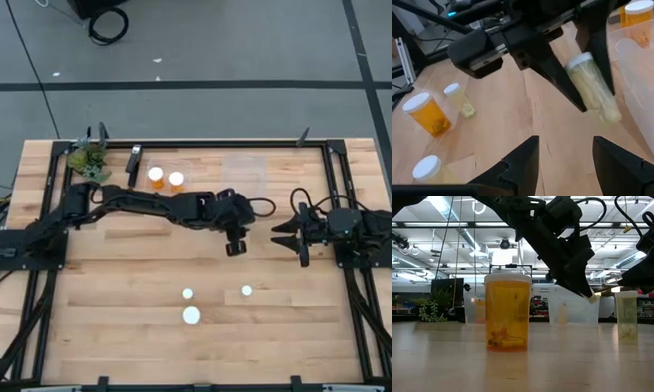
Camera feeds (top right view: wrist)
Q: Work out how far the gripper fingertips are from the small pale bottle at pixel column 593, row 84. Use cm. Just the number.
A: 7.2
